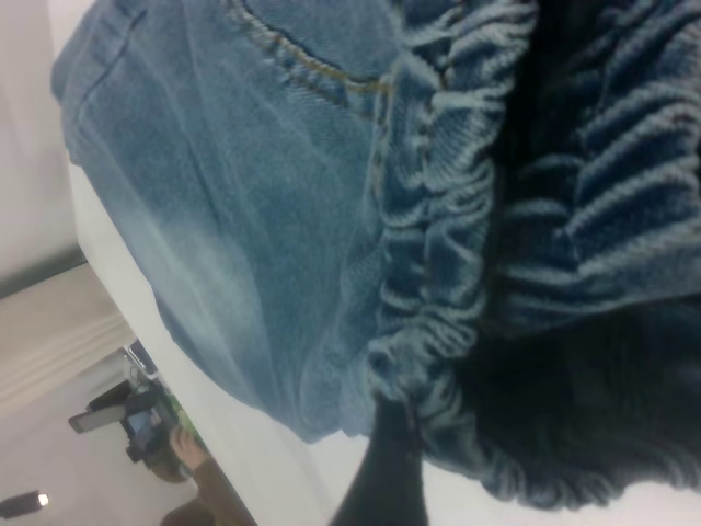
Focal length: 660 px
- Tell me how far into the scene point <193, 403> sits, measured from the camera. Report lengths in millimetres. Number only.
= 844
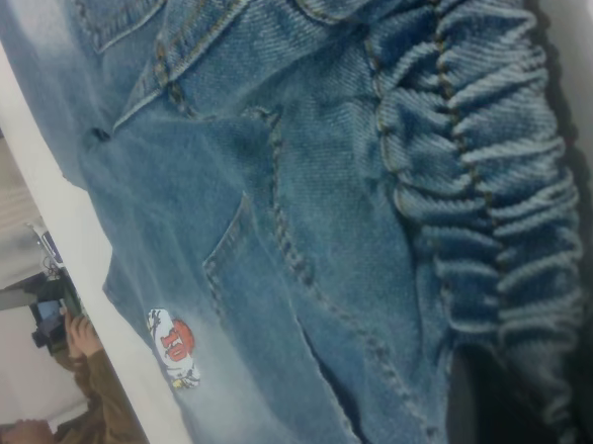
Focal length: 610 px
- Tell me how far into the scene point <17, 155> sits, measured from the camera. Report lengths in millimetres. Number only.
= 914
